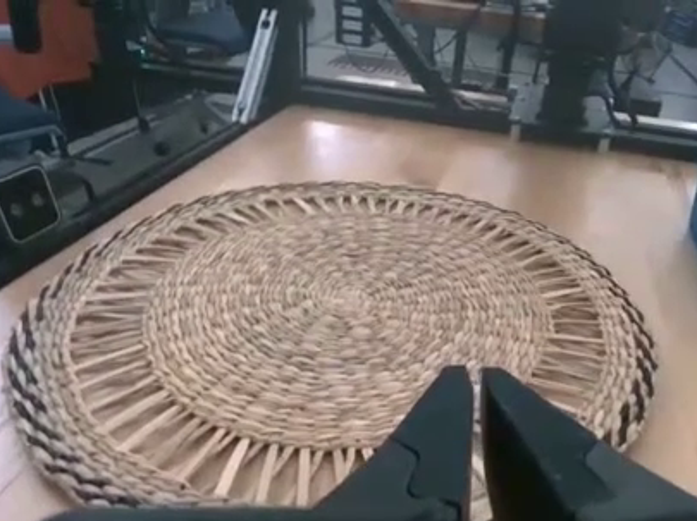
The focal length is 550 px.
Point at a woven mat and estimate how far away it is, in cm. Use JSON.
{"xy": [320, 327], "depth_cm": 33.7}
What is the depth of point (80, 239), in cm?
41.0
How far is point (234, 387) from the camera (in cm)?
28.7
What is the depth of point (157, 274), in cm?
37.2
